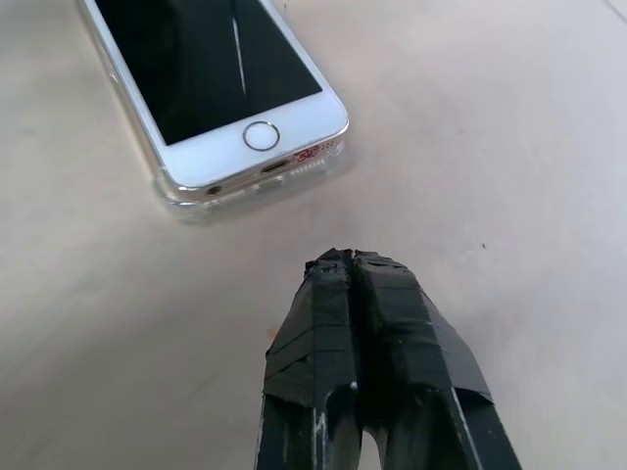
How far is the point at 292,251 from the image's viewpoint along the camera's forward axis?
0.371ft

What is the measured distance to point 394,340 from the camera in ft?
0.201

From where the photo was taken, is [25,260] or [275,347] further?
[25,260]

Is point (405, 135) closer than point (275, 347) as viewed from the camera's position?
No

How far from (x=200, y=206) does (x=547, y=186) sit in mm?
117

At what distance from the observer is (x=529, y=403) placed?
0.333ft

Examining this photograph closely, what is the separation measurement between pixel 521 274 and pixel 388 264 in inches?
2.33

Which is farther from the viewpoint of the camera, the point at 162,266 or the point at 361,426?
the point at 162,266

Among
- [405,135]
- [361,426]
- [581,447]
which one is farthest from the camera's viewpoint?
[405,135]

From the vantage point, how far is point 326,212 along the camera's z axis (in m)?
0.119

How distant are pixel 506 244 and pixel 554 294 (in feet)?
0.067

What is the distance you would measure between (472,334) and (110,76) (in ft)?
0.441

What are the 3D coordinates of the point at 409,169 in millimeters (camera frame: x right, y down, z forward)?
(33, -21, 129)

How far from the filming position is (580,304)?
0.384 ft

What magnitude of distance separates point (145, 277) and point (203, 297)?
0.016 m

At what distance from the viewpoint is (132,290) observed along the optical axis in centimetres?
10.2

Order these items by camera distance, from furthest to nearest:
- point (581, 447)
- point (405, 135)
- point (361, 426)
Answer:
point (405, 135), point (581, 447), point (361, 426)

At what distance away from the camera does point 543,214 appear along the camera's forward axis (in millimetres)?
130

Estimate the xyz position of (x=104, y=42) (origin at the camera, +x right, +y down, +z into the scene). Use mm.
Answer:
(-64, -60, 120)

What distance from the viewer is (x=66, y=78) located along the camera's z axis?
11.9 centimetres

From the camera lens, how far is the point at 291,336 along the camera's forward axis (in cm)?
6.6

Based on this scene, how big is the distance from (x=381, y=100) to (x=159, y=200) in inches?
3.21

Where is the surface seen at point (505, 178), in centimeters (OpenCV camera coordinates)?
(6.8, -1.9, 13.4)
